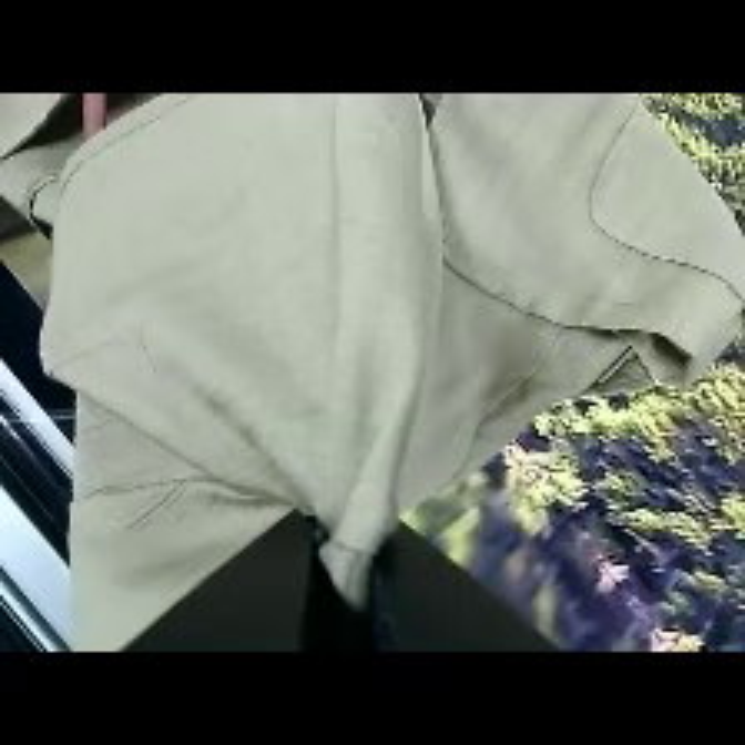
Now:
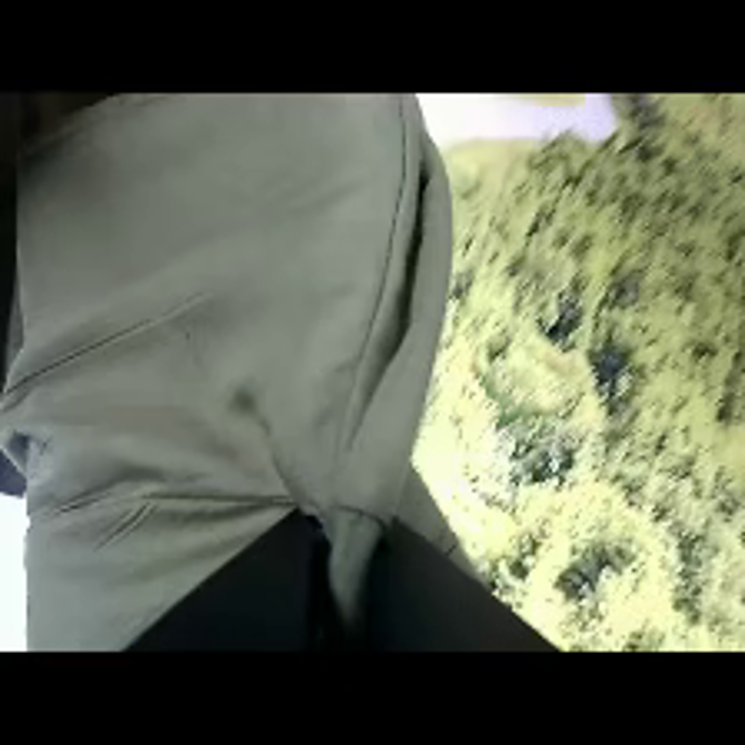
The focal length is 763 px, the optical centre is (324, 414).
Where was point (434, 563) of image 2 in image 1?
on the gripper
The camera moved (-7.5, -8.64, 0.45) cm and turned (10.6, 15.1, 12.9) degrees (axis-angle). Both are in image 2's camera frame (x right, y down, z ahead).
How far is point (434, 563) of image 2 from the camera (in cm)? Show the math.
Match in image 1: it moves with the camera, so can't triangulate
Depth ≈ 15.4 cm
